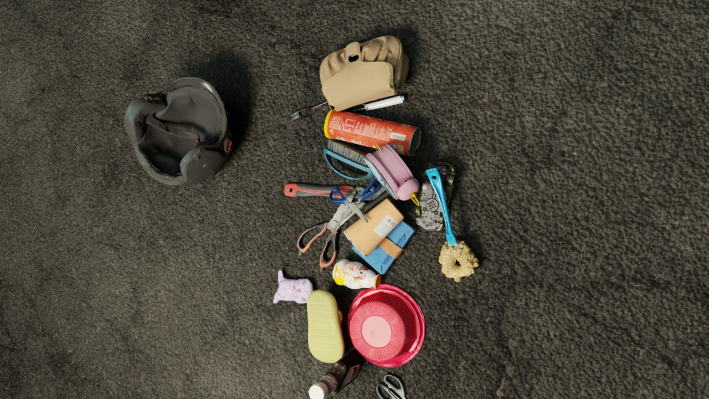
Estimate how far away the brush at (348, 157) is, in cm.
119.0
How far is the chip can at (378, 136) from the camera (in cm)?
115.9
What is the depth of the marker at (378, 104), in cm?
118.1
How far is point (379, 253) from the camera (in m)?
1.150
